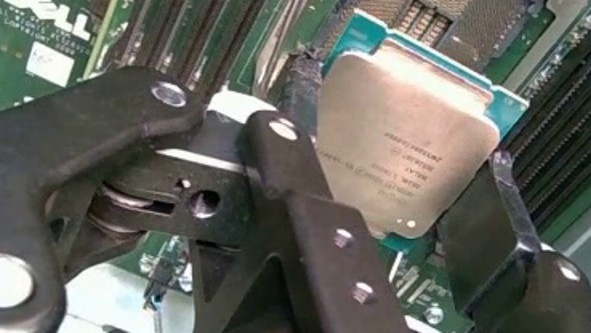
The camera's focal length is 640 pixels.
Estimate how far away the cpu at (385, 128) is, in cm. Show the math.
Actual size ≈ 4.3 cm
Edge pixels: (320, 89), (471, 180)
Apparent size = √((471 - 320)² + (180 - 89)²) = 176 px
Depth = focal length · actual size / apparent size = 640 · 4.3 / 176 = 15.6 cm
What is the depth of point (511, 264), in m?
0.126
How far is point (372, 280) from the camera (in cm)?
8.1
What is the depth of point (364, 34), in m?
0.150
